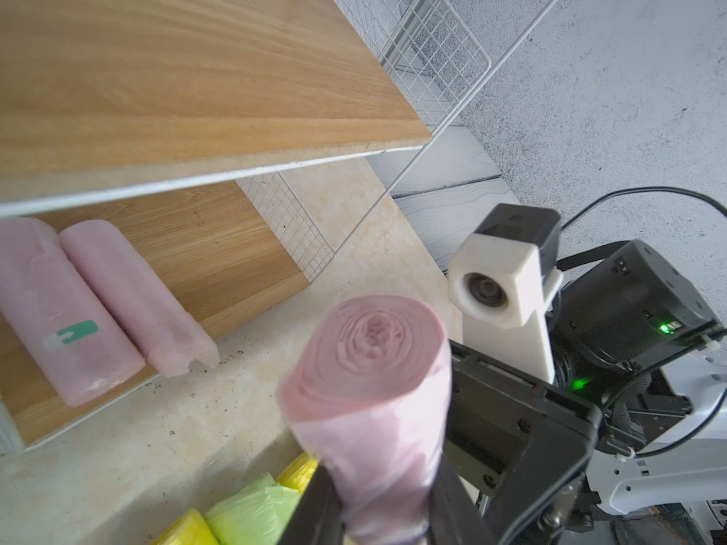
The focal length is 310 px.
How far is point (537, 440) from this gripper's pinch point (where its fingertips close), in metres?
0.076

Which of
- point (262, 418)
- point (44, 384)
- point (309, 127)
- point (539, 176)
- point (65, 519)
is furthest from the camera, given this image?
point (539, 176)

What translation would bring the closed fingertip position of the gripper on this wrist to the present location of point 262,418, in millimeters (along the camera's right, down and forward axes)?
(-109, 89, 224)

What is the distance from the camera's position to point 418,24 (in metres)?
0.628

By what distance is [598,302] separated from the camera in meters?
0.170

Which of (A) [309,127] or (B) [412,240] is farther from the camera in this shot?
(B) [412,240]

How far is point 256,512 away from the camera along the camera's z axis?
0.225 meters

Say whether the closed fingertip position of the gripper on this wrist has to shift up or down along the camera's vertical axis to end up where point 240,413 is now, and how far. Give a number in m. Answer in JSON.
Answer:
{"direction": "down", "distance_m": 0.079}

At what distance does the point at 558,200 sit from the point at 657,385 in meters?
0.460

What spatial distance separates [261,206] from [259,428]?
0.873ft

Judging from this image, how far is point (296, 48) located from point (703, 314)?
269 mm

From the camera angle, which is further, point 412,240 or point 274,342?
point 412,240

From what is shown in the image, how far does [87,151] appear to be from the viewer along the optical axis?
9.2 cm

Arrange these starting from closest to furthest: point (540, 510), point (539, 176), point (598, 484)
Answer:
point (540, 510) < point (598, 484) < point (539, 176)

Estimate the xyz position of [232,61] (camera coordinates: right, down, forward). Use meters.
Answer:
(-0.063, -0.095, 0.156)

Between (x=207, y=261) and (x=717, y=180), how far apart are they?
751 millimetres

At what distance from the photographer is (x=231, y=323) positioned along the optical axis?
33.8cm

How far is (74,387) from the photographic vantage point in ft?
0.681

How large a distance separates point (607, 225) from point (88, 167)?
28.08 inches

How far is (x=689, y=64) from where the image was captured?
0.452m

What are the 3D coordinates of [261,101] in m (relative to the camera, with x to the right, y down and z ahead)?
(-0.049, -0.076, 0.154)

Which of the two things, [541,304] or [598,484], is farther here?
[598,484]

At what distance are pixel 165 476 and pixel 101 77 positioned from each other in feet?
0.889

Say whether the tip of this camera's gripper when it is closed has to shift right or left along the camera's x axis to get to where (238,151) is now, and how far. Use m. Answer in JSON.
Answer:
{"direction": "left", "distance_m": 0.054}

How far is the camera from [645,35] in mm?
471

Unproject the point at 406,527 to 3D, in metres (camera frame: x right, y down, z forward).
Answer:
(0.009, 0.050, 0.061)

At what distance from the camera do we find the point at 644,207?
1.716ft
